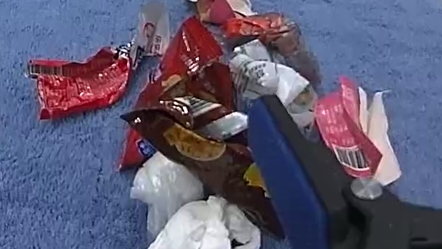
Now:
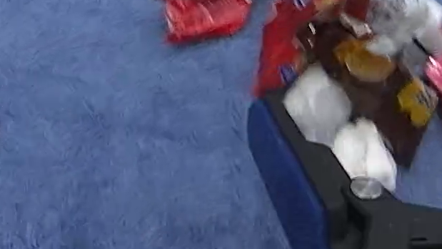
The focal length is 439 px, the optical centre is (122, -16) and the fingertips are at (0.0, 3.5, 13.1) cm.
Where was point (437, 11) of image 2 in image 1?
[290, 82]
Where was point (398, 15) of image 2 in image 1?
[253, 86]
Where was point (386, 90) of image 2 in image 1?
[235, 168]
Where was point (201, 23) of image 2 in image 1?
[77, 97]
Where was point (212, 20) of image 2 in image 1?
[91, 92]
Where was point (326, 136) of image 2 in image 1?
[168, 211]
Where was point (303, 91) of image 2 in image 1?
[148, 170]
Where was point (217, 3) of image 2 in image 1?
[101, 74]
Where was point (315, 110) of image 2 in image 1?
[158, 189]
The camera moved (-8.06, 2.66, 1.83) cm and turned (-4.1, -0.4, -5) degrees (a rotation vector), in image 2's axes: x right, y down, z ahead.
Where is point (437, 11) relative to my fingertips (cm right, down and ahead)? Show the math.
Same point in image 1: (290, 82)
Lens distortion: too large to triangulate
Depth: about 19.8 cm
Right of the camera: about 17.5 cm
Down from the camera: about 1.5 cm
From the fingertips = (right, down, depth) - fingertips = (17.5, 1.5, 19.8) - (0.0, 3.5, 13.1) = (17.5, -2.0, 6.7) cm
If I closed now, would that point be between the fingertips? no
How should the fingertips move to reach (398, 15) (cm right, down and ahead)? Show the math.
Same point in image 1: (253, 86)
Lens distortion: too large to triangulate
Depth: about 19.2 cm
Right of the camera: about 14.1 cm
Down from the camera: about 1.6 cm
From the fingertips = (right, down, depth) - fingertips = (14.1, 1.6, 19.2) - (0.0, 3.5, 13.1) = (14.1, -1.9, 6.1) cm
If I closed now, would that point be between the fingertips? no
